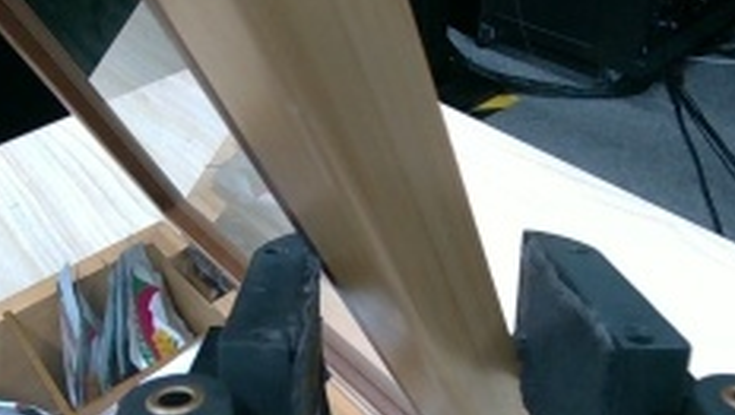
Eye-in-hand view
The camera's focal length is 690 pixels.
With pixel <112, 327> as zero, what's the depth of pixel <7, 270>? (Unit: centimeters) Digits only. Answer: 15.1
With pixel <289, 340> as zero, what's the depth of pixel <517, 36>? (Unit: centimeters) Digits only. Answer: 175.3
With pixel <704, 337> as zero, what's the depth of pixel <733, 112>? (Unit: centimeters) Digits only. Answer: 133.9
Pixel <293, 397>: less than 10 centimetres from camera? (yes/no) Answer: yes
